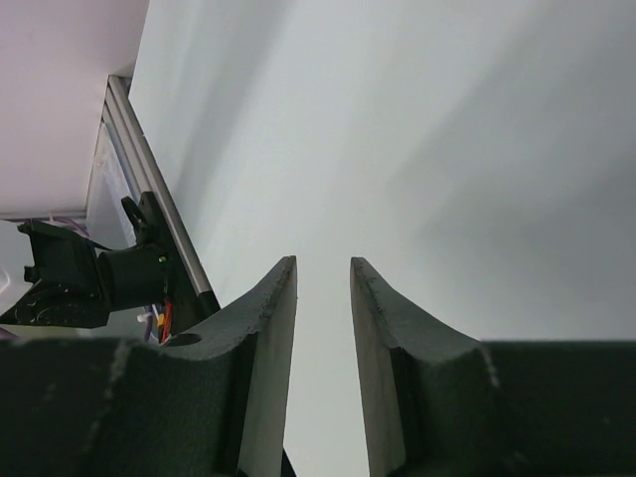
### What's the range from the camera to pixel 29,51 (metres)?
0.480 m.

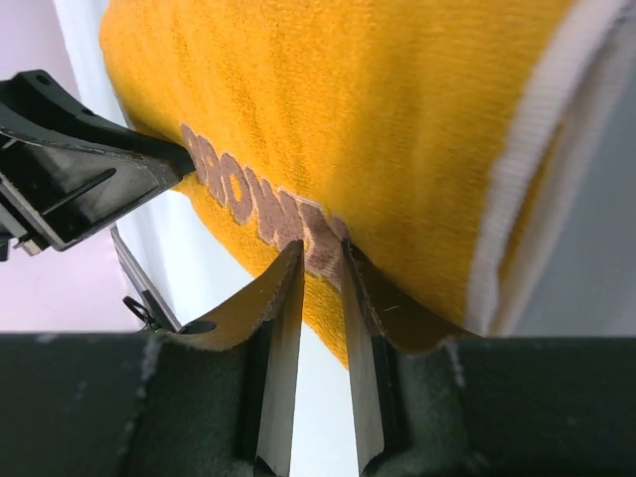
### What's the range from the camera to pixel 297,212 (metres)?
0.154 m.

